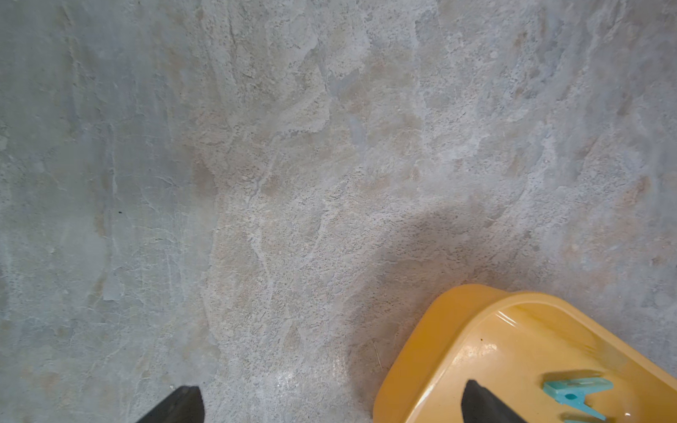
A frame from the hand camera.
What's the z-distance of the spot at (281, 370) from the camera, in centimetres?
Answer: approximately 20.6 cm
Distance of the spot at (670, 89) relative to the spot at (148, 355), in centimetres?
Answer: approximately 43.7 cm
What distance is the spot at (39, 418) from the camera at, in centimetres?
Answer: approximately 18.9 cm
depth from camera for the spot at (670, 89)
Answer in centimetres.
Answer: approximately 23.1 cm
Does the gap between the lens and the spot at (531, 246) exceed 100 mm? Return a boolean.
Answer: true
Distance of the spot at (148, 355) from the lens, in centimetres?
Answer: approximately 19.5 cm
